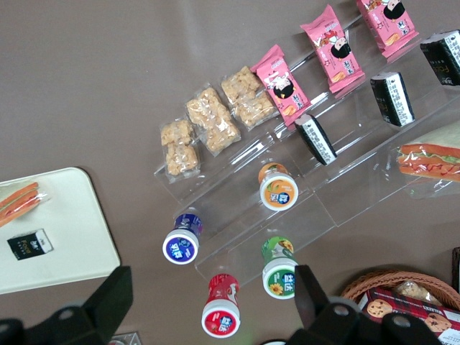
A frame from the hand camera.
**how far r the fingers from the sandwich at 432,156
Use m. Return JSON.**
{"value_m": 0.334}

